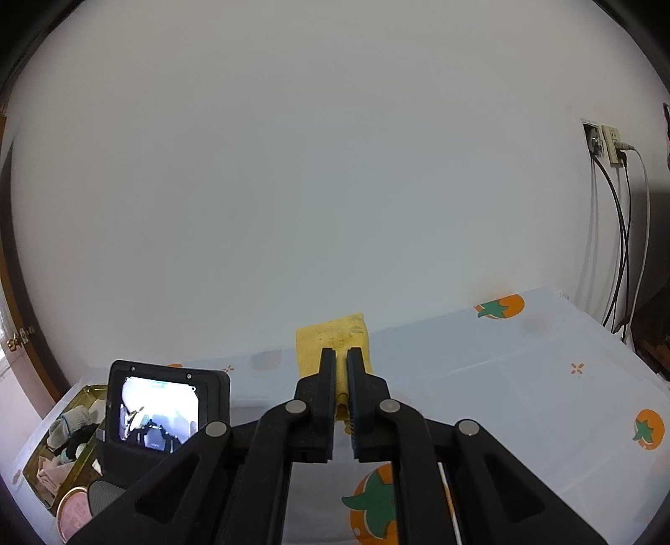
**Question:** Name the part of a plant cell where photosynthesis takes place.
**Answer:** Photosynthesis takes place in the chloroplasts.

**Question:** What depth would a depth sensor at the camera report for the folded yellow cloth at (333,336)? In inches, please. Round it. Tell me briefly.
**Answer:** 6 inches.

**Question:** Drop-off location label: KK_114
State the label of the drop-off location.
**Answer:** The drop-off location label is KK_114.

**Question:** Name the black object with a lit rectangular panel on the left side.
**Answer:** A device with a screen

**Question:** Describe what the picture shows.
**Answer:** A black gripper reaches toward a yellow cloth on a table with an orange-fruit-patterned cover, with a screen device and a box of items to the left and a plain white wall behind.

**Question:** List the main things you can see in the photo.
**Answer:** Yellow cloth, black device with a screen, box of cloth items, patterned tablecloth, wall outlets, cables, gripper

